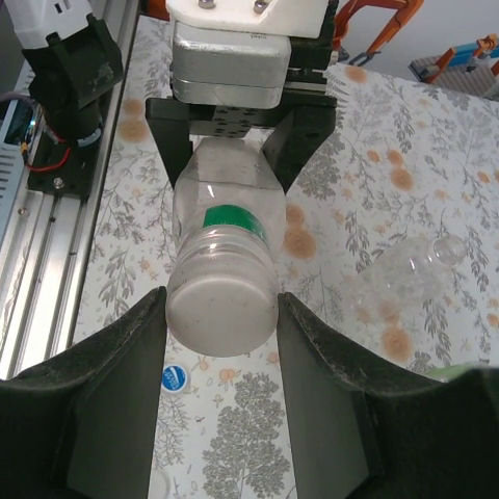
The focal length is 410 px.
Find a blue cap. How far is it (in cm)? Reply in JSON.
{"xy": [175, 374], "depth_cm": 41.4}
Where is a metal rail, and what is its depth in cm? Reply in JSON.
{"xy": [8, 304], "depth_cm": 41.9}
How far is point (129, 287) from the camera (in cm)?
45.6
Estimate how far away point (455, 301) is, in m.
0.552
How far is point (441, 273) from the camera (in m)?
0.394
